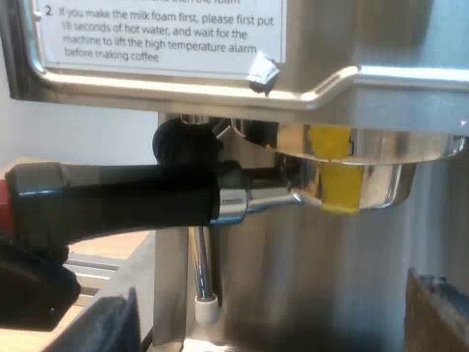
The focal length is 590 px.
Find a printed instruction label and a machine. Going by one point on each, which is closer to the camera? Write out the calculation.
Printed instruction label: pixel (169, 26), depth ~ 16.0 cm
Machine: pixel (352, 194), depth ~ 22.2 cm
Depths: 16.0 < 22.2
Closer: printed instruction label
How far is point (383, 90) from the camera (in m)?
0.158
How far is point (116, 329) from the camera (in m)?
0.098
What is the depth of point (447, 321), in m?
0.098
